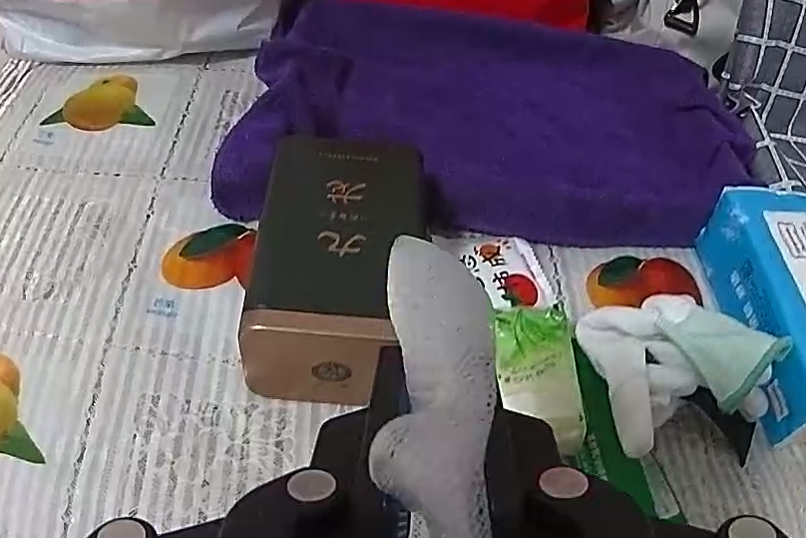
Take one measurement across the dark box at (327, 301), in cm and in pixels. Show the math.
True span ≈ 13.2 cm
Edges: (306, 401), (361, 142)
Span in the image = sqrt((361 - 306)^2 + (401 - 142)^2) = 265 px
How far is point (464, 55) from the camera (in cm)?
49.4
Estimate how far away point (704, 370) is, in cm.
26.4
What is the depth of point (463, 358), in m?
0.101
